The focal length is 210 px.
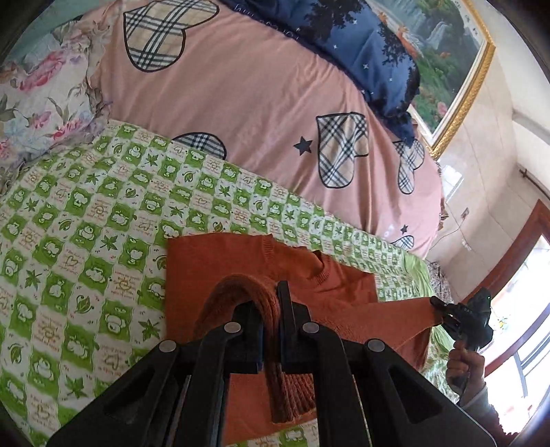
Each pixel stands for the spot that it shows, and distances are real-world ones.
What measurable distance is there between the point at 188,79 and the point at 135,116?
0.452 ft

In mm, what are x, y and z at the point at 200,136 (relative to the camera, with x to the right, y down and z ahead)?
(-148, -199, 399)

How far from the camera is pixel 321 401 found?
44mm

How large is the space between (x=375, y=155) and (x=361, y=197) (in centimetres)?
13.0

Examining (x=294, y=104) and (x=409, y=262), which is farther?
(x=409, y=262)

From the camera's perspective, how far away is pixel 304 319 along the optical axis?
0.288 feet

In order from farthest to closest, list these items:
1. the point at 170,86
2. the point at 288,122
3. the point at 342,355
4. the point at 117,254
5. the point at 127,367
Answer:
1. the point at 288,122
2. the point at 170,86
3. the point at 117,254
4. the point at 127,367
5. the point at 342,355

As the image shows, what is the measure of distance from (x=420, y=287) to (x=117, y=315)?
0.936 metres

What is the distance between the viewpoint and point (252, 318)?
90 millimetres

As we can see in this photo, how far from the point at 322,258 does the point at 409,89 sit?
0.581m

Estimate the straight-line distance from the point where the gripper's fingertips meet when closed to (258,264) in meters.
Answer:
0.224

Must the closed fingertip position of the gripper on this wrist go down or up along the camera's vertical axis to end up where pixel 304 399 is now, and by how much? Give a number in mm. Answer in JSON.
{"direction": "down", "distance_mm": 65}

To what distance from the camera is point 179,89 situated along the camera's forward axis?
0.318 metres

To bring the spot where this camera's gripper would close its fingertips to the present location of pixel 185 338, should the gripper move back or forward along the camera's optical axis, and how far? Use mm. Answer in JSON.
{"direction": "forward", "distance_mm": 74}

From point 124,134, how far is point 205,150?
7.19 inches

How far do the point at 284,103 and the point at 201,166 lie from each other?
211mm

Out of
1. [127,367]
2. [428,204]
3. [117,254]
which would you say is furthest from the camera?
[428,204]

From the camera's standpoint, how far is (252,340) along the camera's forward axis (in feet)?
0.248

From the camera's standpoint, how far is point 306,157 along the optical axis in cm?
46.3

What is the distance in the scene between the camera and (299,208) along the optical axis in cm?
50.4

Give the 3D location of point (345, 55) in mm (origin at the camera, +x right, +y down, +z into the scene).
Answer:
(166, -384, 324)

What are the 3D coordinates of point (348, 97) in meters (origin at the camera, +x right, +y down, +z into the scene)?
(0.173, -0.299, 0.383)

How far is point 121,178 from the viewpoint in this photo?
284mm

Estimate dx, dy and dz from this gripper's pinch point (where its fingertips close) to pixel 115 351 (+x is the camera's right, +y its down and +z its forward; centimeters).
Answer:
(-15.8, 8.8, 1.7)

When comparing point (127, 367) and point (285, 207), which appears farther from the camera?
point (285, 207)

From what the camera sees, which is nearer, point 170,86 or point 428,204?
point 170,86

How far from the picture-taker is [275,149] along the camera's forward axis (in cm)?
44.2
